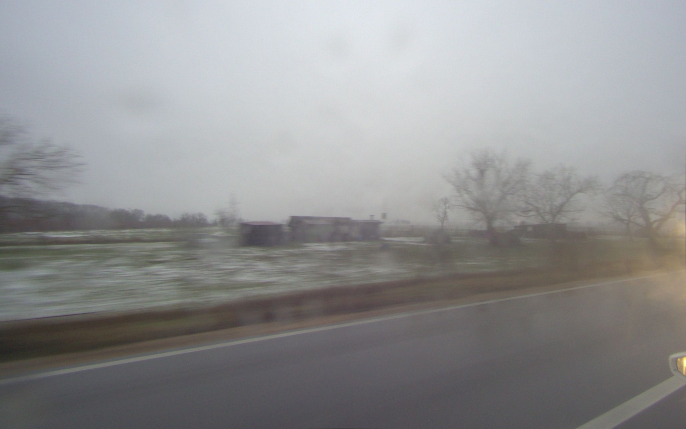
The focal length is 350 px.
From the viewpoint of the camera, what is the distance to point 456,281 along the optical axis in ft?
36.3

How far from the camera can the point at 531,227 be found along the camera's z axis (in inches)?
2480

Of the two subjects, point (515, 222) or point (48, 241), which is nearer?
point (48, 241)

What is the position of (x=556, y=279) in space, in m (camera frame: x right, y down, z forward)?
(6.33, 1.81, 10.55)

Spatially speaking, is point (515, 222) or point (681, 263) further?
point (515, 222)

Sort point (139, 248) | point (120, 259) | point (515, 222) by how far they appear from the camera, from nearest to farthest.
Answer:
1. point (120, 259)
2. point (139, 248)
3. point (515, 222)

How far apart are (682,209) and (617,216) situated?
5.21 metres

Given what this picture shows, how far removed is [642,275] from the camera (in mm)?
10979

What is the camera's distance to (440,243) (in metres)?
12.5

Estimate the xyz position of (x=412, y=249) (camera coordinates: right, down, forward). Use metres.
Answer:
(5.66, 2.65, 29.90)

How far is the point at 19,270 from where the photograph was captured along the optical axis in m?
16.6

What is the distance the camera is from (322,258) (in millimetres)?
22372

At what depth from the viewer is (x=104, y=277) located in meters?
14.8

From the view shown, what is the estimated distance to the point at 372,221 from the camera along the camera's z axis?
46.1 m

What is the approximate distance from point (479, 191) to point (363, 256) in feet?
60.7

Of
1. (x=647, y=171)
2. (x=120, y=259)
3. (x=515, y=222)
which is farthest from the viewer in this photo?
(x=515, y=222)

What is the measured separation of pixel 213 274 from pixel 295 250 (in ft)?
38.7

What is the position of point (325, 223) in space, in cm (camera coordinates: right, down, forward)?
(-244, 80, 4272)

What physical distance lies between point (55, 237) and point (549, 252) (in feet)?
145

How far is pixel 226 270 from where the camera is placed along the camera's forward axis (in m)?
16.3

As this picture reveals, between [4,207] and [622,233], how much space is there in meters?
43.4

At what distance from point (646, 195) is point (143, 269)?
44.9 m

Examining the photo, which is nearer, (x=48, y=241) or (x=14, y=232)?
(x=14, y=232)
